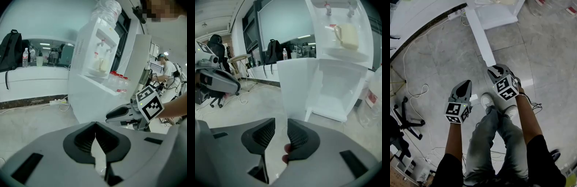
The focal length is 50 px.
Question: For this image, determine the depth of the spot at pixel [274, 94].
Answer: 74.6 cm

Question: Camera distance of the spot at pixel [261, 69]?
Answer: 99.5 cm

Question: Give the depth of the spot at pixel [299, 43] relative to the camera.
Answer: 75.1 cm

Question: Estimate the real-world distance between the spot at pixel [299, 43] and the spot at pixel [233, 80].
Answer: 111.5 cm

